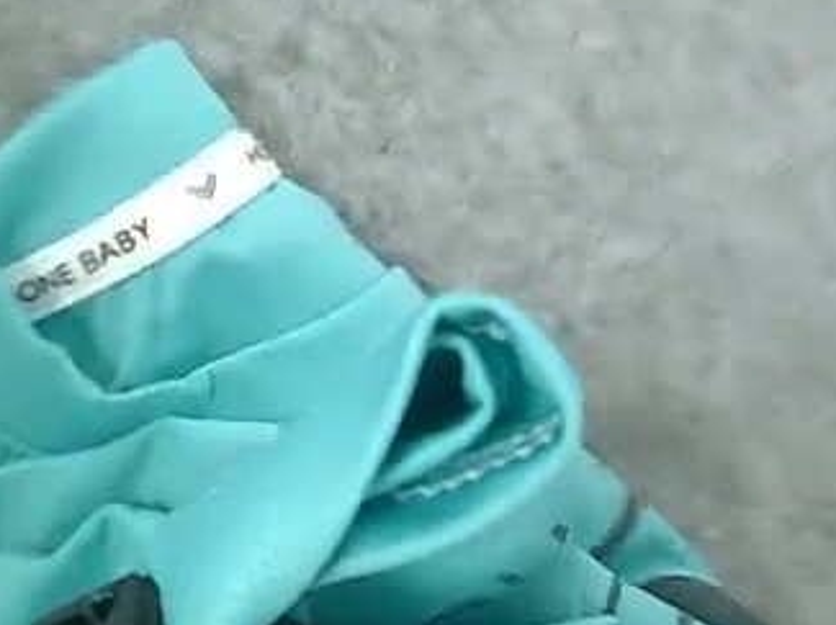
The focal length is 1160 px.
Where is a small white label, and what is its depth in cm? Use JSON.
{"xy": [232, 171], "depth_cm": 17.1}
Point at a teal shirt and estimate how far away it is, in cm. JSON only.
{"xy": [358, 474], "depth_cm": 12.3}
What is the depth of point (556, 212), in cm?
20.7
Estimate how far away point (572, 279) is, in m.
0.207
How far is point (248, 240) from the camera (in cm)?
16.7
